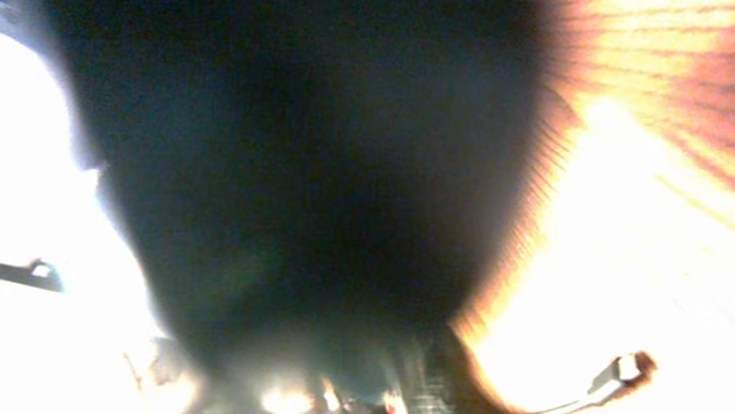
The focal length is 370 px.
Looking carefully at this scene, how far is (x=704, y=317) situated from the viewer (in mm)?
114

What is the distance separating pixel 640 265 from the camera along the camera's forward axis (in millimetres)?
137

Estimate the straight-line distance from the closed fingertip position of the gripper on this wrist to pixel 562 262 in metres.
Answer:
0.13

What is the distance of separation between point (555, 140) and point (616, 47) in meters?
0.05

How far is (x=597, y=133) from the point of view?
158 mm

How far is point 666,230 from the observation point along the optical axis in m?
0.13

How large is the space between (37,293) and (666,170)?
38.0 centimetres

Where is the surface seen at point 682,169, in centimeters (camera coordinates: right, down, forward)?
(10.4, -1.2, 12.1)

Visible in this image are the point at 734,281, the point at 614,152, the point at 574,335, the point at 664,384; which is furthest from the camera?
the point at 574,335

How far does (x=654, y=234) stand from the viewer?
0.431ft

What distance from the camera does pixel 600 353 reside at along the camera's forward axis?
15.6 centimetres

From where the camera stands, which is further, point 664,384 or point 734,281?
point 664,384

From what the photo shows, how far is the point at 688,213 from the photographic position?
0.390ft

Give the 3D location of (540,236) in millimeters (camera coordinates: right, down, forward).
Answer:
(95, 17, 199)

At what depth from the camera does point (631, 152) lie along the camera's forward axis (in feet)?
0.46

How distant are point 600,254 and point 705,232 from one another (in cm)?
4.5

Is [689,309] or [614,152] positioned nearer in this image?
[689,309]

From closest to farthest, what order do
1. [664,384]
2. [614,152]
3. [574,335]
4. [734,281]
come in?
[734,281] → [664,384] → [614,152] → [574,335]

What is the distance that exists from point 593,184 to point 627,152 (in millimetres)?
22

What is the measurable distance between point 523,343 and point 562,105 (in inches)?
5.27

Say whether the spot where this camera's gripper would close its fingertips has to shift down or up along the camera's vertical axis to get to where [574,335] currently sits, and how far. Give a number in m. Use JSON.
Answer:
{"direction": "down", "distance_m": 0.025}

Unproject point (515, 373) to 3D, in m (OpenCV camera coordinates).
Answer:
(0.091, 0.101, 0.224)

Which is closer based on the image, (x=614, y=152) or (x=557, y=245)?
(x=614, y=152)

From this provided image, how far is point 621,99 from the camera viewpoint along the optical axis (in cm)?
14.5

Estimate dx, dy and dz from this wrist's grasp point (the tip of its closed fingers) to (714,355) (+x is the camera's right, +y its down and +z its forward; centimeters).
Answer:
(10.6, 1.0, 1.6)
